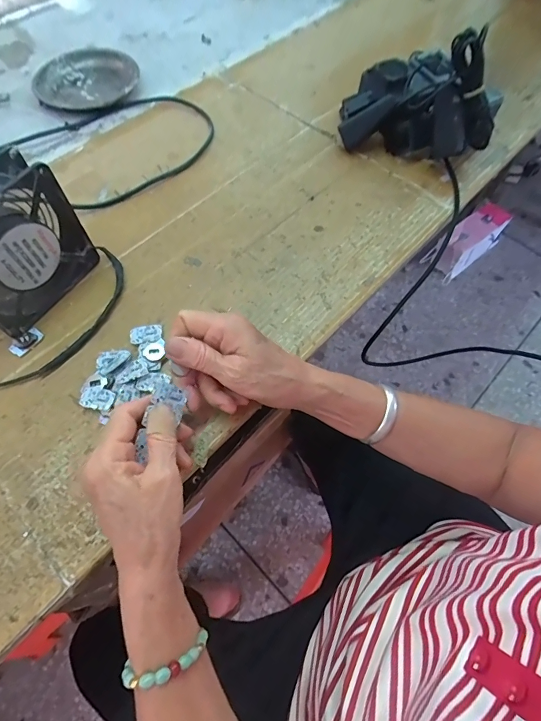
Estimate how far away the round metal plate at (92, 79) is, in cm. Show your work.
Edges: (31, 88), (139, 69)
Actual span ≈ 15.7 cm
Span in the image = √((139 - 31)² + (88 - 69)²) = 110 px
Focal length ≈ 380 px
Depth = focal length · actual span / span in the image = 380 · 15.7 / 110 = 54.2 cm
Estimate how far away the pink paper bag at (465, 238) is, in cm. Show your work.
Edges: (436, 269), (507, 211)
Actual span ≈ 32.4 cm
Span in the image = √((507 - 436)² + (269 - 211)²) = 92 px
Depth = focal length · actual span / span in the image = 380 · 32.4 / 92 = 133.8 cm
